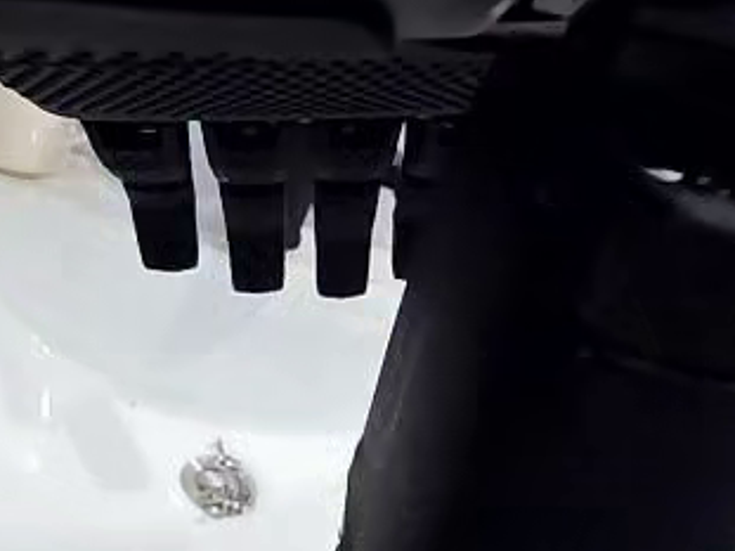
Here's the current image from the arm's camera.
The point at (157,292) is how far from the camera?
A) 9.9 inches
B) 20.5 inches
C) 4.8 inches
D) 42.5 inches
B
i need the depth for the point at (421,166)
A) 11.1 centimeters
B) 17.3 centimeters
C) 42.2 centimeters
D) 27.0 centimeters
A
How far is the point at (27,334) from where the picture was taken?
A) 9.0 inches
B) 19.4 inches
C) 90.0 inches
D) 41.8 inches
B
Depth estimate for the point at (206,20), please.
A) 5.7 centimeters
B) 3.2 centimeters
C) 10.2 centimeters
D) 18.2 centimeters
A
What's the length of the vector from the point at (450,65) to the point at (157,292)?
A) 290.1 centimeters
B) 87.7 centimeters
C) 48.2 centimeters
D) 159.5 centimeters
C
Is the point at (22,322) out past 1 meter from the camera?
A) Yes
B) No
B
